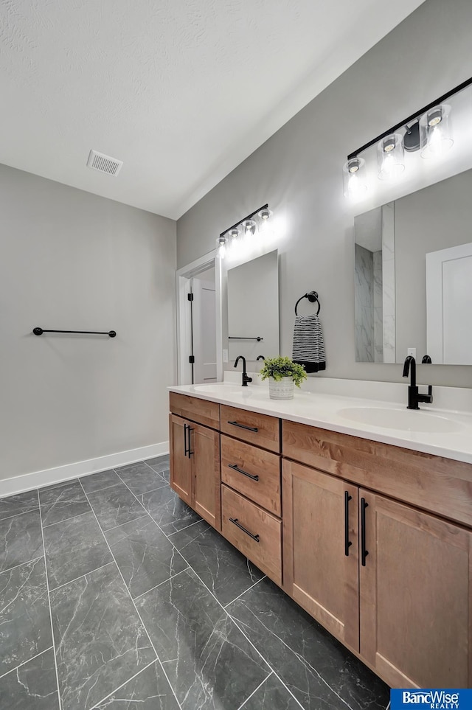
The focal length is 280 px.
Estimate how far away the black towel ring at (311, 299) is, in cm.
166.2
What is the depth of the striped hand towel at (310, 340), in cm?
162.4
